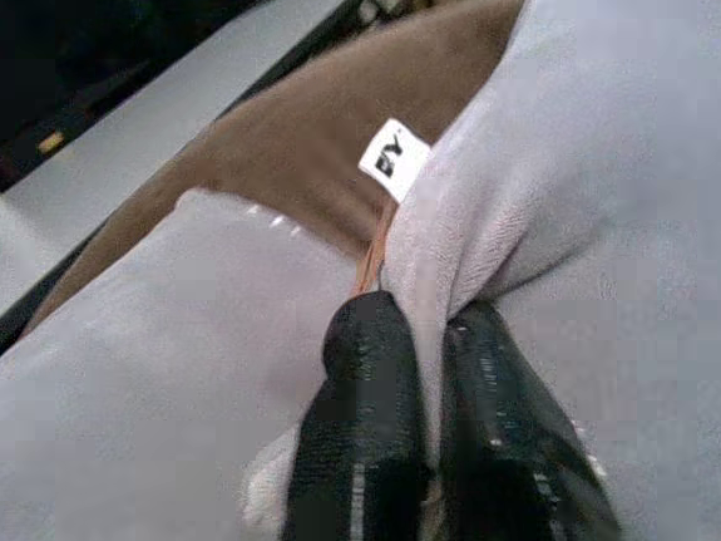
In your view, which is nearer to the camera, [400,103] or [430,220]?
[430,220]

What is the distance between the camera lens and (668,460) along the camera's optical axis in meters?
0.078

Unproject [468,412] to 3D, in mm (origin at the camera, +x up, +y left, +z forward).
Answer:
(-18, -14, 66)

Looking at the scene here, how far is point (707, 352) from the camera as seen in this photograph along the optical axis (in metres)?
0.087

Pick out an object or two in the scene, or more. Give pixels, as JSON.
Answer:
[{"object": "small white tag", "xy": [393, 160]}]

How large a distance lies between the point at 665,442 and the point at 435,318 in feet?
0.138

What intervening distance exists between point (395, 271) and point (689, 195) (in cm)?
6.4

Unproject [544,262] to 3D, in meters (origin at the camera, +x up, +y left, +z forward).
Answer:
(0.001, -0.034, 0.095)

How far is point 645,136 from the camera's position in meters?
0.107

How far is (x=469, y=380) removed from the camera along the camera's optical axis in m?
0.069

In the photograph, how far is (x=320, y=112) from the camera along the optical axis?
19.84 inches

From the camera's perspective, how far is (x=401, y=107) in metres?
0.498

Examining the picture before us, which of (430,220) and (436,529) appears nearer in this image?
(436,529)

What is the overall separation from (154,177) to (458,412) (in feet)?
1.569

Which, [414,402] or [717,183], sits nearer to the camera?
[414,402]

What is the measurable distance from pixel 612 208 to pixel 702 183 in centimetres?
2.1

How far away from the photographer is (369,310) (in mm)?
81

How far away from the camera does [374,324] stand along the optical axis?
7.8 centimetres
